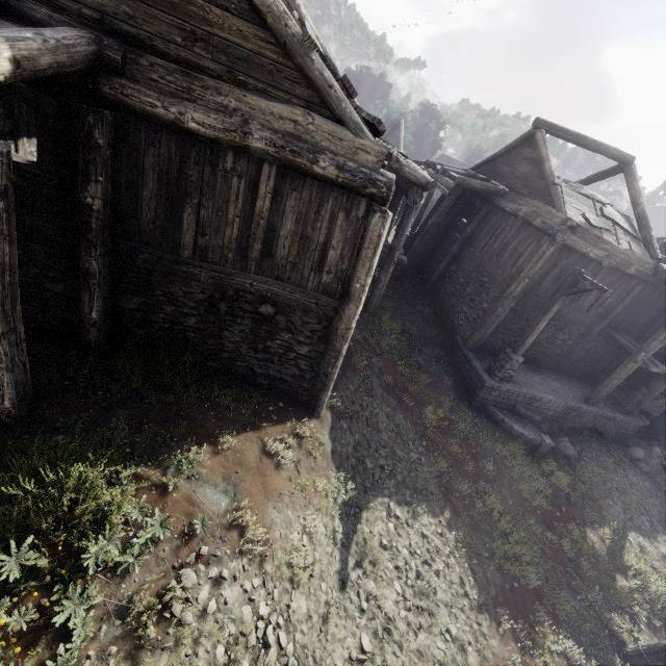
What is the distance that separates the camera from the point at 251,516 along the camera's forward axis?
5.57 m

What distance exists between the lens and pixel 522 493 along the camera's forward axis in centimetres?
1104

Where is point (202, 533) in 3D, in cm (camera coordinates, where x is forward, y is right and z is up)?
(496, -195, -298)

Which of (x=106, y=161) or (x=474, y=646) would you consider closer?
(x=106, y=161)

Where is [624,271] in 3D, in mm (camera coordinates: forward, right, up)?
(13203, 11573, 2455)

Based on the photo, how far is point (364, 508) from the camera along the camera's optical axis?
8.49 meters

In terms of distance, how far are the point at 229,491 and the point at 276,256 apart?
4266 millimetres

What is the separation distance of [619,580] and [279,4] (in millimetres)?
15970

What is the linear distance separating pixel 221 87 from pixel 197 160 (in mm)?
1127

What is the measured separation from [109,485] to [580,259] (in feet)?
52.2

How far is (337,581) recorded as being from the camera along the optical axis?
6812 mm

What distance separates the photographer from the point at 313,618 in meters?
5.84

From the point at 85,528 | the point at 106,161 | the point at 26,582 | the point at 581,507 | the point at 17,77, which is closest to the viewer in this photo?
the point at 17,77

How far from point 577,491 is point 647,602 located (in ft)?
10.3

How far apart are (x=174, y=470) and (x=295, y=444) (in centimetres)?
251

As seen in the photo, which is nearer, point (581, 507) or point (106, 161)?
point (106, 161)

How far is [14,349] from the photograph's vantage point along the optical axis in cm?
466

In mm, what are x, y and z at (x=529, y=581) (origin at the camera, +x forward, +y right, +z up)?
(8844, 5210, -6591)

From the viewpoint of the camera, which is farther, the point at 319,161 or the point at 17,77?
the point at 319,161

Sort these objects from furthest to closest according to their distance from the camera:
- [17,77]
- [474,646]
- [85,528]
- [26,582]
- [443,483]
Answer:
[443,483] → [474,646] → [85,528] → [26,582] → [17,77]

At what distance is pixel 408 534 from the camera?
852 cm

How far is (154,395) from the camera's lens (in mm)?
6258

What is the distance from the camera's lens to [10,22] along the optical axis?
4.33 m
